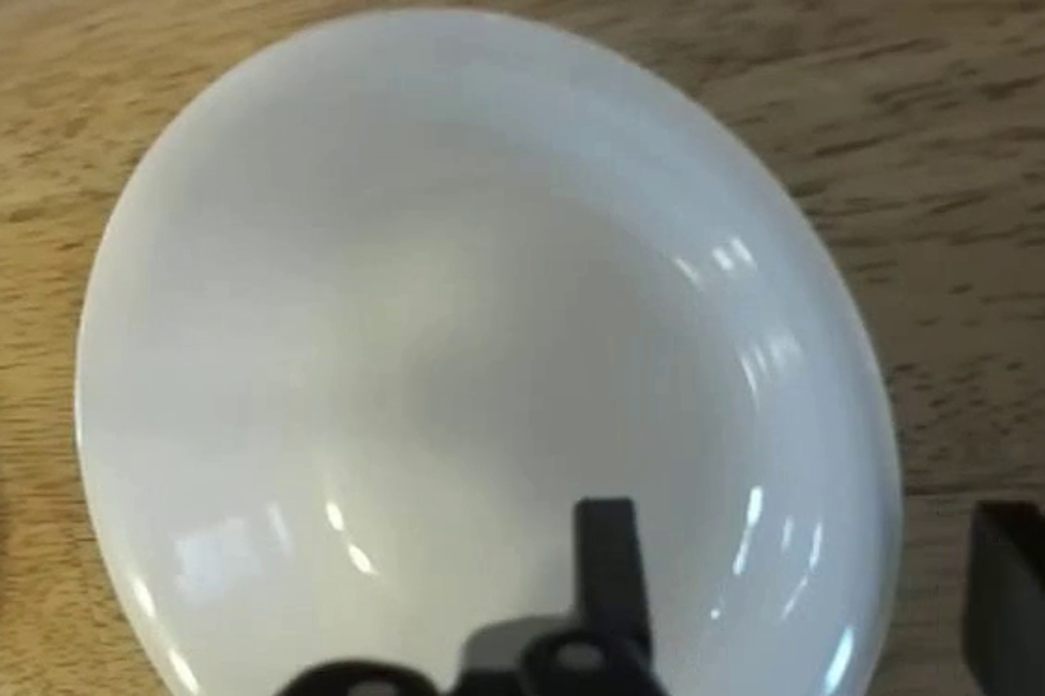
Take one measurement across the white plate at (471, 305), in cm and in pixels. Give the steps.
True size ≈ 12.7 cm
Edges: (78, 350), (890, 430)
Size in the image = √((890 - 78)² + (430 - 350)²) = 816 px
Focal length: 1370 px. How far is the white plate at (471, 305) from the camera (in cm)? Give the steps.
Depth = focal length × true size / size in the image = 1370 × 12.7 / 816 = 21.3 cm
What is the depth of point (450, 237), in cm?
21.3
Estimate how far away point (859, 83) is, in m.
0.199
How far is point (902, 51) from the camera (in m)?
0.195
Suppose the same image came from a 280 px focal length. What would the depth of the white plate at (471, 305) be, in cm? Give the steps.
Depth = focal length × true size / size in the image = 280 × 12.7 / 816 = 4.4 cm
